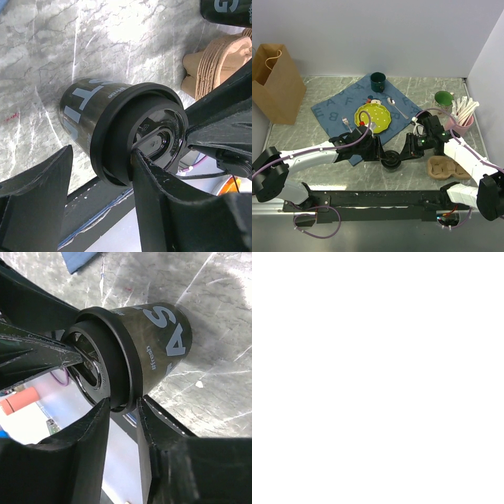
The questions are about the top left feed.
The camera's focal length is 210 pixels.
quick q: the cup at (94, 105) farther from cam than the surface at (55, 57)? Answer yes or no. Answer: no
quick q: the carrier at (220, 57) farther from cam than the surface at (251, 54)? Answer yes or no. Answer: no
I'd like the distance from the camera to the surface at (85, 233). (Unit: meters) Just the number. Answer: 0.308
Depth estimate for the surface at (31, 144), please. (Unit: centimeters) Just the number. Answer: 20.1
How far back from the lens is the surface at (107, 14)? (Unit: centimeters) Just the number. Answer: 21.0
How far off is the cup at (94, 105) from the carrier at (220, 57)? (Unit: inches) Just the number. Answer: 7.9
